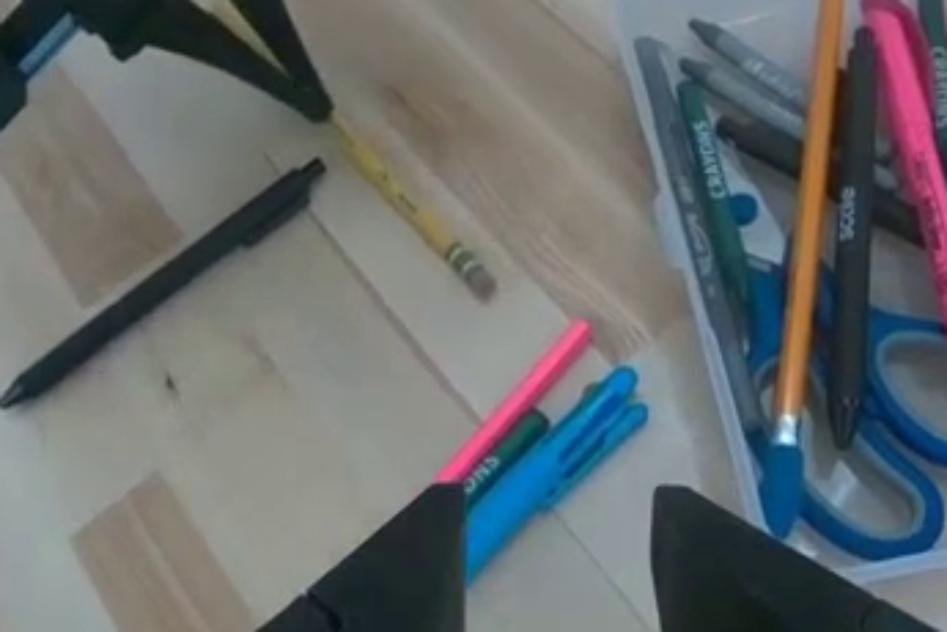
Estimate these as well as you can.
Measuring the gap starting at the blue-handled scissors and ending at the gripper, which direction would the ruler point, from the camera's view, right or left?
left
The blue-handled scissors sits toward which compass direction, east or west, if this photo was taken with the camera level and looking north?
east
